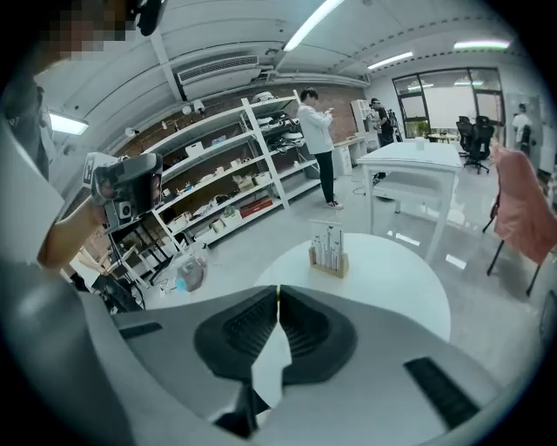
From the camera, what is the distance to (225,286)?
1.34 metres

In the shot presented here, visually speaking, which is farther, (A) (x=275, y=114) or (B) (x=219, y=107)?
(A) (x=275, y=114)

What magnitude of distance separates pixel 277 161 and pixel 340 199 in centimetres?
157.7

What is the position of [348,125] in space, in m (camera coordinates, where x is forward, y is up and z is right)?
(3.236, 2.983, 2.148)

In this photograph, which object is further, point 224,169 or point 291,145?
point 224,169

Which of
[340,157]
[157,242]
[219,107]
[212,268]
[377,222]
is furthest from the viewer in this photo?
[340,157]

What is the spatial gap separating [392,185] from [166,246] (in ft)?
11.69

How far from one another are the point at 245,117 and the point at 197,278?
257.6cm

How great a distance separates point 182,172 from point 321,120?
7.994ft

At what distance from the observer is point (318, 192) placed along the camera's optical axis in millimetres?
2530

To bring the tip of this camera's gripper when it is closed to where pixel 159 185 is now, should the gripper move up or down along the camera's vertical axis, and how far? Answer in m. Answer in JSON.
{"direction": "up", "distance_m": 0.119}

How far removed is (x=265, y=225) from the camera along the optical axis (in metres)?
2.18

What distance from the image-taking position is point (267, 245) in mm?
1709

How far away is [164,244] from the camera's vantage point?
2.27m

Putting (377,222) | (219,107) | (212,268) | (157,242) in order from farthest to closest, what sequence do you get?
1. (157,242)
2. (219,107)
3. (212,268)
4. (377,222)

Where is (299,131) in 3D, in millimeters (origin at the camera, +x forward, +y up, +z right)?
(2263, 1775, 411)

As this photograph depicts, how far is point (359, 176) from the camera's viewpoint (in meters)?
2.54

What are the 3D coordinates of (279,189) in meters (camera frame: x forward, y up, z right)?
(2.301, 0.576, 0.017)

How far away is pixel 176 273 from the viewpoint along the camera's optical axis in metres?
1.59

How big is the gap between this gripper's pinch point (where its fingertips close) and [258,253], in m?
1.59

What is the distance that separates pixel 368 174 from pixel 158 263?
140.82 inches

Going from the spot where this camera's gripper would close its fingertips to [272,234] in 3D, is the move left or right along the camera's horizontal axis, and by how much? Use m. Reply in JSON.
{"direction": "left", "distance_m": 0.079}

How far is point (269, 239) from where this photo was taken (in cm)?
181.0

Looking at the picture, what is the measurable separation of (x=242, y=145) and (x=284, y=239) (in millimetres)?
2033

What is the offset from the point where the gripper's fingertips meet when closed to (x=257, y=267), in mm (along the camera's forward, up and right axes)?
(1326, -468, -238)

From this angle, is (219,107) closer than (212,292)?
No

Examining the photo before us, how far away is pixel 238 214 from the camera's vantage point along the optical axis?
211.2 cm
